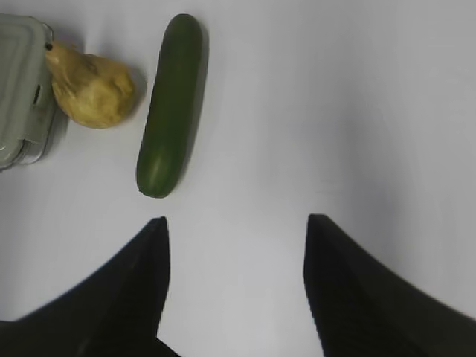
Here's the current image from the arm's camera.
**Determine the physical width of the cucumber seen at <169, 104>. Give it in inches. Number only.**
1.6

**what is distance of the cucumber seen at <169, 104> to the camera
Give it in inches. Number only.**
12.9

